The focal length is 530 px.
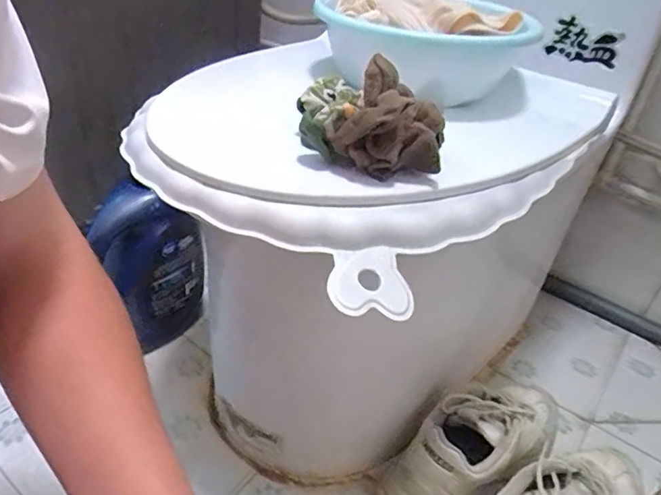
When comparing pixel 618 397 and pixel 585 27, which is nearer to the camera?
pixel 585 27

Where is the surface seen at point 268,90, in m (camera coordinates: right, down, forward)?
(-0.100, -0.250, 0.839)

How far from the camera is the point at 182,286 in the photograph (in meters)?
0.770

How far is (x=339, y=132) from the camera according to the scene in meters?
0.379

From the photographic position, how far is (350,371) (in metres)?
0.681

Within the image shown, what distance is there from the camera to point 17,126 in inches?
9.83

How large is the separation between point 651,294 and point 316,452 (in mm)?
676

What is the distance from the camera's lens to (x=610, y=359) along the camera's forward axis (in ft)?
2.994

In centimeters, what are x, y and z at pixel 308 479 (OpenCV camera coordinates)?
(-2.8, 28.5, 65.0)

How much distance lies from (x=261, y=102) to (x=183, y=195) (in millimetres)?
509

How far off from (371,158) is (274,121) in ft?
1.645

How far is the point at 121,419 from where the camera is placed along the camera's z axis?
304 mm

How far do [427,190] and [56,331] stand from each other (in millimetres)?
267

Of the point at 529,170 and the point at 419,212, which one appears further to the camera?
the point at 529,170

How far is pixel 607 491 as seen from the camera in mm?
618

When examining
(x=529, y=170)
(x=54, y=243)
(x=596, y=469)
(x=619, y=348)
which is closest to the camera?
(x=54, y=243)

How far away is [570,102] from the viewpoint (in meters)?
0.580

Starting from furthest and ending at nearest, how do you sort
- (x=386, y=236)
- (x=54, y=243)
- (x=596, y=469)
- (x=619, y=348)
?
(x=619, y=348) > (x=596, y=469) > (x=386, y=236) > (x=54, y=243)

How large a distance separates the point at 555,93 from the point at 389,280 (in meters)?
0.340

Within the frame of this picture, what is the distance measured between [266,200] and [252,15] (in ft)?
2.149

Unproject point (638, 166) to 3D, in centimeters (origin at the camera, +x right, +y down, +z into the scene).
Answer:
(47.9, -12.6, 86.1)

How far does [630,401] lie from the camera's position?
845mm

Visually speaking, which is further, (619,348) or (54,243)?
(619,348)
